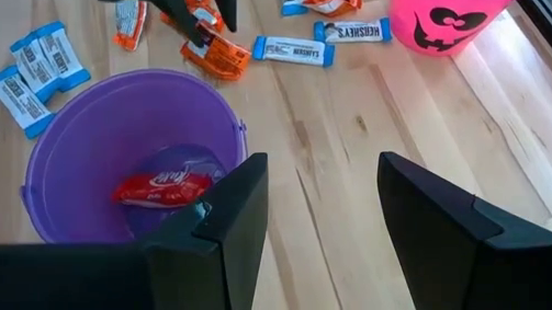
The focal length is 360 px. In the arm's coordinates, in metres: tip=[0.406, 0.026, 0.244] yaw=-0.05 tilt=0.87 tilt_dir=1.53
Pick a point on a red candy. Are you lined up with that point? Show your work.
Red candy: pixel (164, 184)
Where the gripper would land, going straight down: (315, 264)
Offset right in the image ≈ -0.139 m
Offset up in the image ≈ 0.065 m
Image right, in the arm's axes = (cos(yaw), sin(yaw)) = (cos(-0.05), sin(-0.05)) = (0.999, -0.050)
Image up, in the arm's axes = (-sin(yaw), cos(yaw)) = (0.050, 0.999)
Move = offset right × image right + offset up × image up = -0.139 × (0.999, -0.050) + 0.065 × (0.050, 0.999) = (-0.136, 0.072) m
New position = tip + move = (0.406, 0.026) + (-0.136, 0.072) = (0.270, 0.098) m
Distance to move = √((-0.136)² + 0.072²) = 0.154 m
Lined up (within 0.02 m)? 0.154 ≥ 0.02, so no
